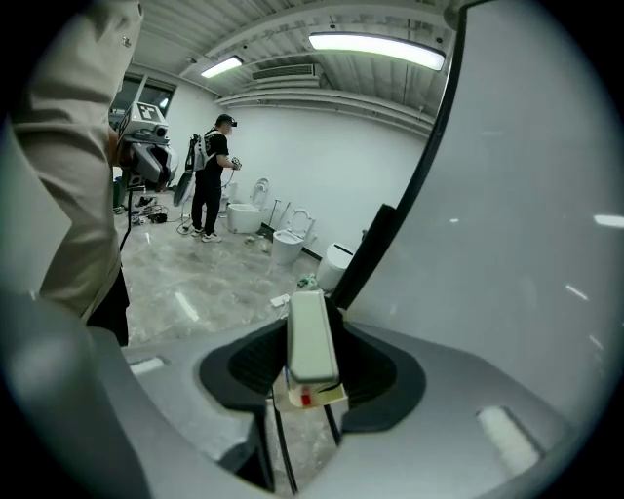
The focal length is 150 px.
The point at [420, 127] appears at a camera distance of 1.4 m.
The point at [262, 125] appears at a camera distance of 2.4 m.
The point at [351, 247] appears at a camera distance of 2.3 m.
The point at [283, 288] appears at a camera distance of 1.6 m.
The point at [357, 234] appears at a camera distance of 2.3 m.
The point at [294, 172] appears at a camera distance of 2.4 m.
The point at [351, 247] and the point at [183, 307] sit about 2.3 m from each other.
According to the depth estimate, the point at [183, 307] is 0.9 m from the camera.
